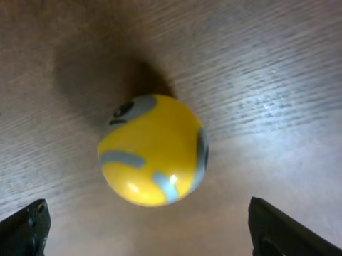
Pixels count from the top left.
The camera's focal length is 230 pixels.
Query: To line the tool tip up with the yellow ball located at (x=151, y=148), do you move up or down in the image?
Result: up
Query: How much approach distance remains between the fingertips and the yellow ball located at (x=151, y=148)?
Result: 1.4 centimetres
